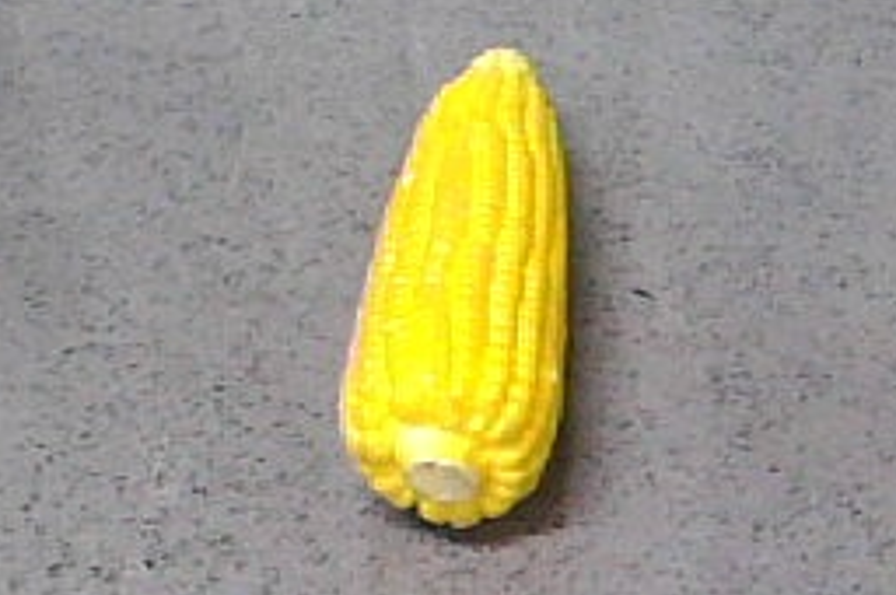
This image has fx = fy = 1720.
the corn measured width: 5 cm
